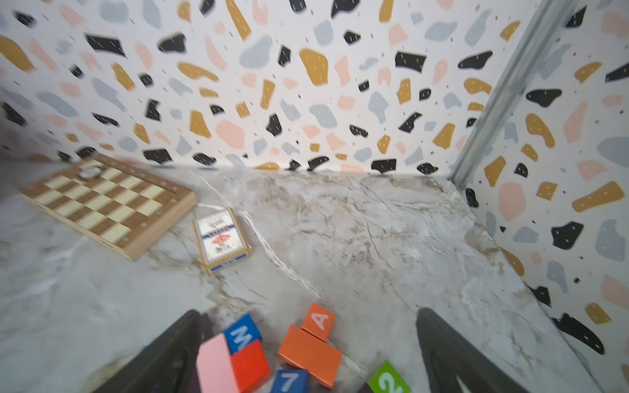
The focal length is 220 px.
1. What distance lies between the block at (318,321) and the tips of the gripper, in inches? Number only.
6.7
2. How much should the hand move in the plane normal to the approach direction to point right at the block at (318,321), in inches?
right by 0.3 / down by 5.4
